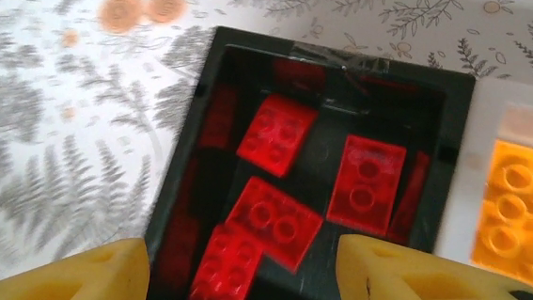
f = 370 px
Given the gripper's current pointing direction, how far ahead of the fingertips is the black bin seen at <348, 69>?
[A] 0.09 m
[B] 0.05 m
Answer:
[A]
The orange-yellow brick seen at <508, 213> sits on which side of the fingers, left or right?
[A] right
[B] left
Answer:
[A]
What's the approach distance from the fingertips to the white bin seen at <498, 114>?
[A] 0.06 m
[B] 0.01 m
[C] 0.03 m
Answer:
[A]
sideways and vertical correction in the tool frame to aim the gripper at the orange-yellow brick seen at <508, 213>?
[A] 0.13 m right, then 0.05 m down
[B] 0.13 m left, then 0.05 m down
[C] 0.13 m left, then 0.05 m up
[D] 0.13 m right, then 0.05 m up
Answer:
[A]
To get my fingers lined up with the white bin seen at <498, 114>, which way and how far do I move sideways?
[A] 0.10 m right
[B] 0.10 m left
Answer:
[A]
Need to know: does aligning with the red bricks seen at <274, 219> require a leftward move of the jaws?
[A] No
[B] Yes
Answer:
[A]
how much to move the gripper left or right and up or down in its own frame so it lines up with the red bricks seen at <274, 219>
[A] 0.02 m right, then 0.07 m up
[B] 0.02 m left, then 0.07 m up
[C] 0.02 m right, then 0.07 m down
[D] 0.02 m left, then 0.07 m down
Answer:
[C]
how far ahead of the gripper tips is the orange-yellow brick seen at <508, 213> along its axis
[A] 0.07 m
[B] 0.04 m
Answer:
[A]
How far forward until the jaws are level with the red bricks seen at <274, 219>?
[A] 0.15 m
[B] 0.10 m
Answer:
[B]
